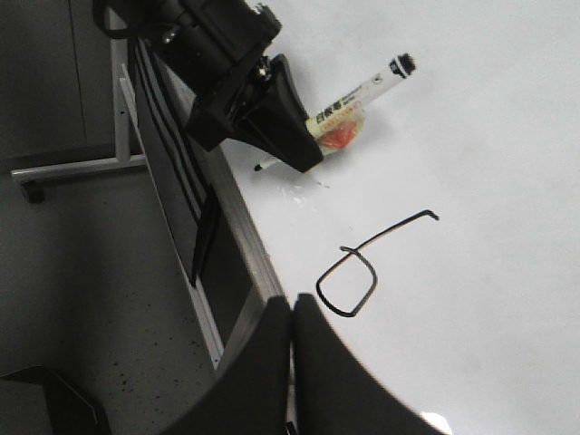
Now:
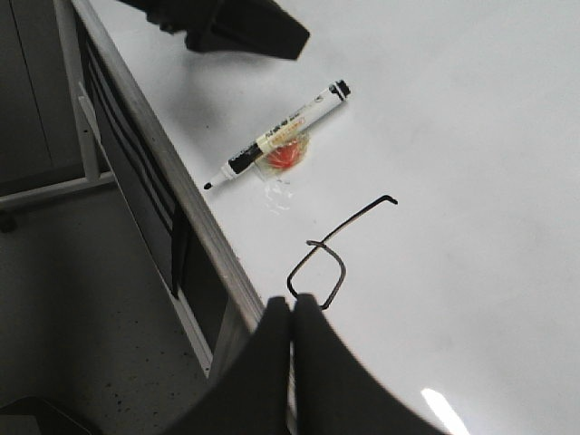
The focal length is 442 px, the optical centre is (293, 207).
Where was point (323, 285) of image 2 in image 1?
[352, 293]
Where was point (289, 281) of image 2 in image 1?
[318, 285]
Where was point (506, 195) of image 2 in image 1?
[554, 224]
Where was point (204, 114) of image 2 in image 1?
hidden
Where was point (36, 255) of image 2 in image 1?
[60, 228]
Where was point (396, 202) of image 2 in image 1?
[437, 218]
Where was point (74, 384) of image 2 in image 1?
[83, 359]
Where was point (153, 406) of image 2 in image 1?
[156, 390]
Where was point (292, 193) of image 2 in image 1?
[330, 197]
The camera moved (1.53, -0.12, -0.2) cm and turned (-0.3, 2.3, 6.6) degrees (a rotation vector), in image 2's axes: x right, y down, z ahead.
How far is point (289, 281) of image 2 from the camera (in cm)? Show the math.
Same point in image 1: (318, 285)
Lens distortion: small
Corrected for the turn = (318, 285) rotated by (0.3, -2.3, -6.6) degrees = (309, 280)
Parallax in x = 309 - 289 = 20 px
Pixels from centre = 309 - 293 = 16 px
Depth = (focal length * move right - pixels from centre * move ahead) / parallax = (442 * 1.53 - 16 * (-0.2)) / 20 = (676.26 - (-3.2)) / 20 = 679.46 / 20 = 34.0 cm
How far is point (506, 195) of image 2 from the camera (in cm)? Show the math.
Same point in image 1: (554, 224)
Lens distortion: small
Corrected for the turn = (554, 224) rotated by (0.3, -2.3, -6.6) degrees = (531, 193)
Parallax in x = 531 - 506 = 25 px
Pixels from centre = 531 - 293 = 238 px
Depth = (focal length * move right - pixels from centre * move ahead) / parallax = (442 * 1.53 - 238 * (-0.2)) / 25 = (676.26 - (-47.6)) / 25 = 723.86 / 25 = 29.0 cm
